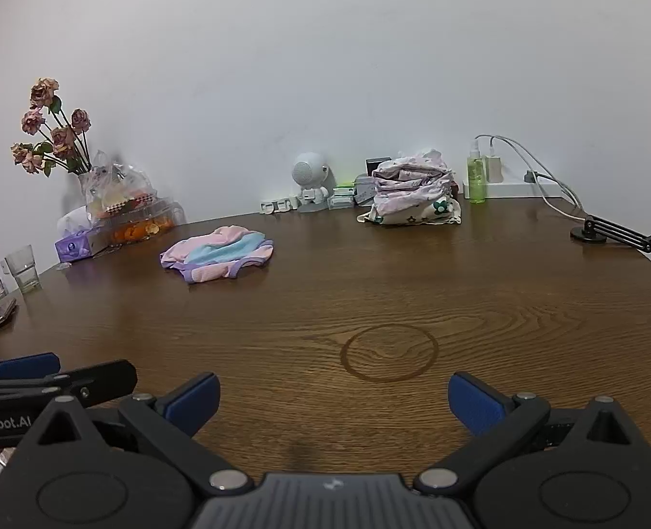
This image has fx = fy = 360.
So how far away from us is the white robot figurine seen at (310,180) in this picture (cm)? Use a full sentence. In camera coordinates, the white robot figurine seen at (310,180) has a depth of 79.7 cm.
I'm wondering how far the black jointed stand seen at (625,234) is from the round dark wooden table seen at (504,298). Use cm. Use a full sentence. The round dark wooden table seen at (504,298) and the black jointed stand seen at (625,234) are 26.8 cm apart.
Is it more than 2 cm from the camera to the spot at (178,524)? yes
